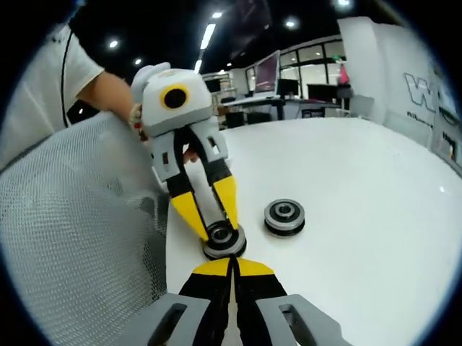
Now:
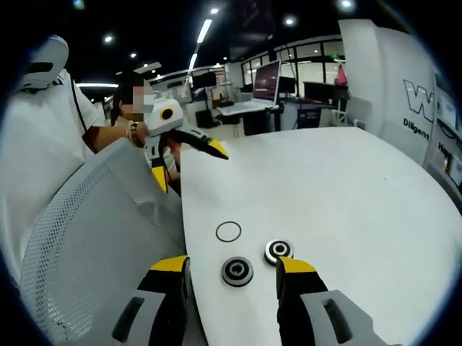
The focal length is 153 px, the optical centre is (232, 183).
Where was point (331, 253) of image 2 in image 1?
[353, 220]
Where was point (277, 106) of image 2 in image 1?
[278, 96]
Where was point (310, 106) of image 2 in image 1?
[314, 105]
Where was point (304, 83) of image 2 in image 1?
[308, 85]
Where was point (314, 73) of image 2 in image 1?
[317, 76]
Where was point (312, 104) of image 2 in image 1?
[317, 104]
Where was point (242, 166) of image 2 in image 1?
[241, 145]
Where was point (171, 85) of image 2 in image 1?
hidden
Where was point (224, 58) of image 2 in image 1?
[229, 64]
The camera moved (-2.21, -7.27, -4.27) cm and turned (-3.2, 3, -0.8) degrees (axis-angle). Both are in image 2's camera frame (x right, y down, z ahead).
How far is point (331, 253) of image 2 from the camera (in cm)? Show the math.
Same point in image 1: (353, 220)
Lens distortion: too large to triangulate
Depth by eye ~ 18.7 cm
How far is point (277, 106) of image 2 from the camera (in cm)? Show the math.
Same point in image 1: (278, 96)
Lens distortion: too large to triangulate
Depth by eye ~ 62.8 cm
